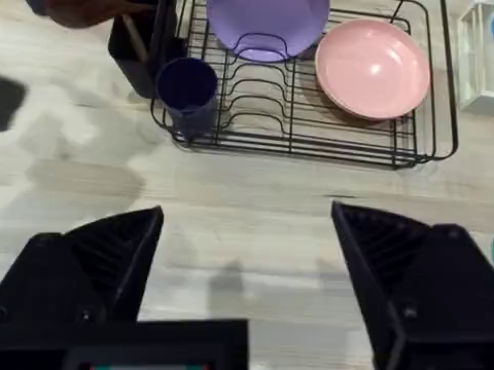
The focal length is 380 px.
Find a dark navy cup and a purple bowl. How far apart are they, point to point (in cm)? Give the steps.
Dark navy cup: pixel (186, 82), depth ≈ 49.7 cm
Purple bowl: pixel (269, 29), depth ≈ 57.3 cm
Gap in the image plane ≈ 15.2 cm
Depth gap = 57.3 − 49.7 = 7.6 cm
Distance = √(gap in the image plane² + depth gap²) = √(15.2² + 7.6²) = 17.0 cm
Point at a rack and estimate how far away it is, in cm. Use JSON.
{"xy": [280, 118], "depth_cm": 58.1}
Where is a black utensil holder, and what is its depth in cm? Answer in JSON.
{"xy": [153, 22], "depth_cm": 50.3}
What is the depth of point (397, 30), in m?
0.585
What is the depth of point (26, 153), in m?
0.540
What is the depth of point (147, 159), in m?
0.549
